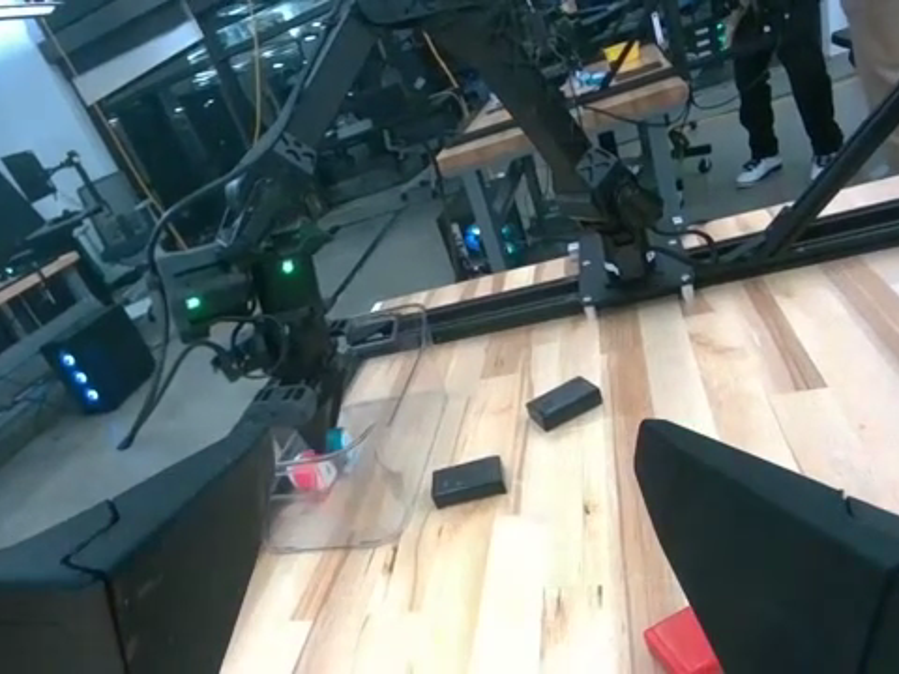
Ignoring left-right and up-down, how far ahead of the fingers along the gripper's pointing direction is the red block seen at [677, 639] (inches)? 6.3 in.
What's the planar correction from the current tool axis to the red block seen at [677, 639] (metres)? Right: 0.138 m, down: 0.212 m.
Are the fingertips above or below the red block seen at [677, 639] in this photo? Above.
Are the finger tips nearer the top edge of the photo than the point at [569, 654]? Yes.
